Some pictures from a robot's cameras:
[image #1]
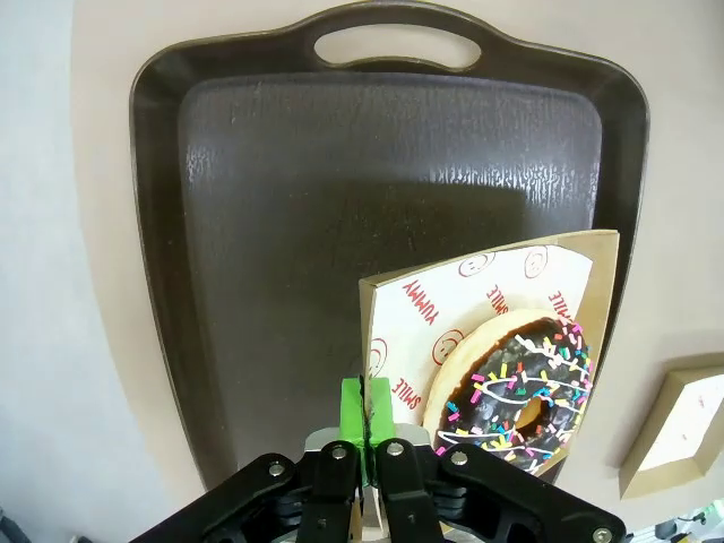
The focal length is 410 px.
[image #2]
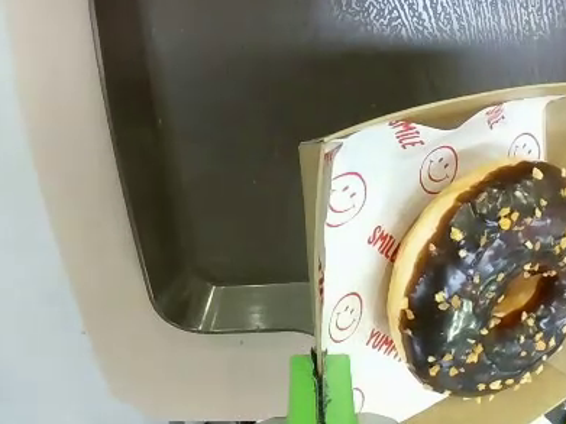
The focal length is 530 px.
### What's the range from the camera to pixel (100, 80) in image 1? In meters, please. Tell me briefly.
Somewhere near 0.202 m.

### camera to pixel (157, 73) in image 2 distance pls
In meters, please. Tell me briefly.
Estimated at 0.274 m.

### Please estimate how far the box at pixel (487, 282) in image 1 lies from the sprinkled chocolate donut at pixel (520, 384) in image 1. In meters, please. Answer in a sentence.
It's about 0.041 m.

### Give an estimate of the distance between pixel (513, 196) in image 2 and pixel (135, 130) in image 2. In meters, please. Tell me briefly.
~0.198 m

